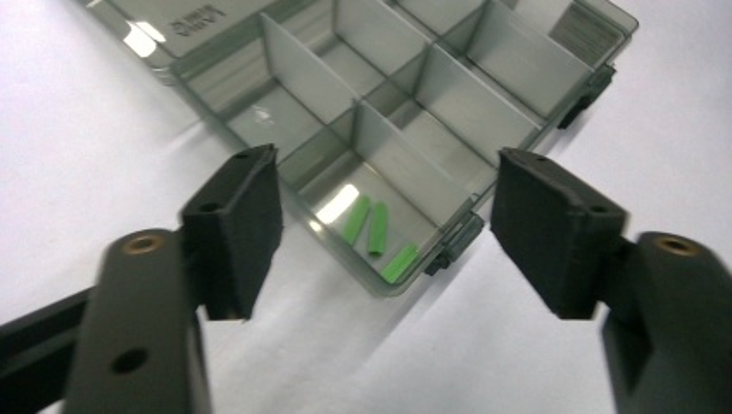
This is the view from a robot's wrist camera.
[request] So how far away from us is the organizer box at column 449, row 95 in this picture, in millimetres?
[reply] 187 millimetres
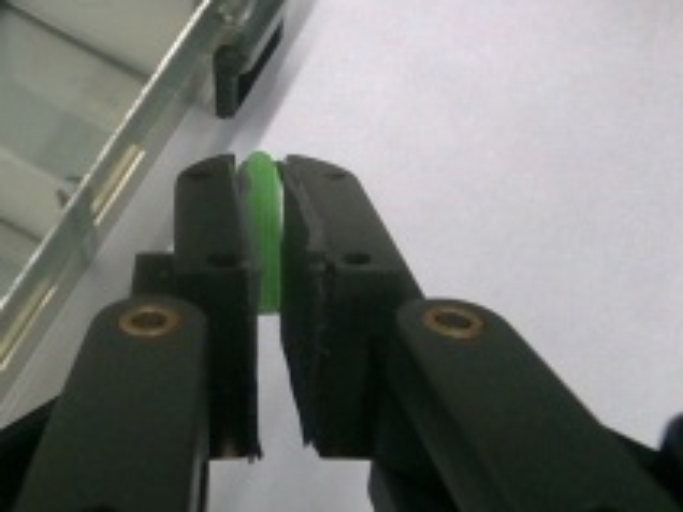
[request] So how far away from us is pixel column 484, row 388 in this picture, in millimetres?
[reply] 68 millimetres
